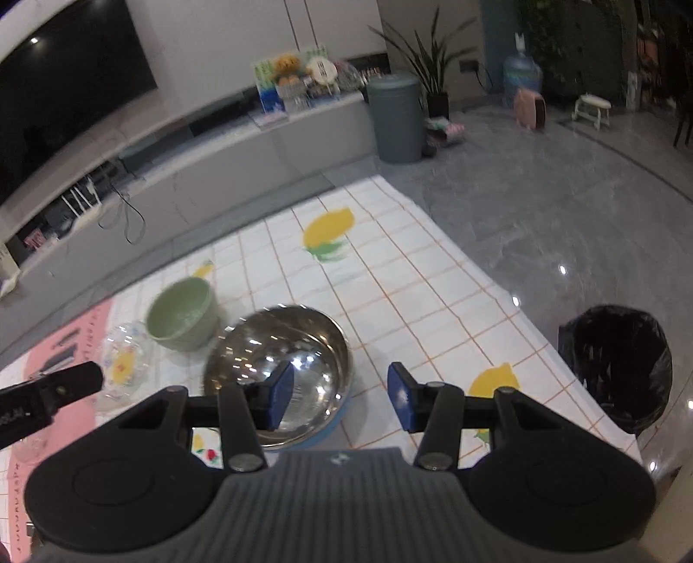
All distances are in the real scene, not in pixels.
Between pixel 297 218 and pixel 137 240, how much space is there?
1214 millimetres

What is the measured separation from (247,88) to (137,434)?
5.476 ft

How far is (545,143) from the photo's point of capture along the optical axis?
1.335 meters

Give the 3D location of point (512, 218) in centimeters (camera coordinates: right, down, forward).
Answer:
(59.1, -25.5, 99.8)

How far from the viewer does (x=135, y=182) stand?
1302mm

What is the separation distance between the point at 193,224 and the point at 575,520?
160.1cm

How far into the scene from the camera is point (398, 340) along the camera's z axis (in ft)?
1.040

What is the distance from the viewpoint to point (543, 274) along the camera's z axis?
81.1 cm

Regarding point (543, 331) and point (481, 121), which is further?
point (481, 121)

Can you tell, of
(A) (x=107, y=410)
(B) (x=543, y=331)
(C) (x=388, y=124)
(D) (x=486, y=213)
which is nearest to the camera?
(A) (x=107, y=410)

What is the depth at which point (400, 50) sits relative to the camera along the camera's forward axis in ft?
4.346

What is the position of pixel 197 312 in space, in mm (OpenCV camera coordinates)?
(-182, 26, 380)

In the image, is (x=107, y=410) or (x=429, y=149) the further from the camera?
(x=429, y=149)

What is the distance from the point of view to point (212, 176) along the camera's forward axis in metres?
1.301

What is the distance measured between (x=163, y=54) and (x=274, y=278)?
142.4 cm

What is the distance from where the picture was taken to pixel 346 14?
119.1cm

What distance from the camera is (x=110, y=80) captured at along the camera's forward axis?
35.99 inches
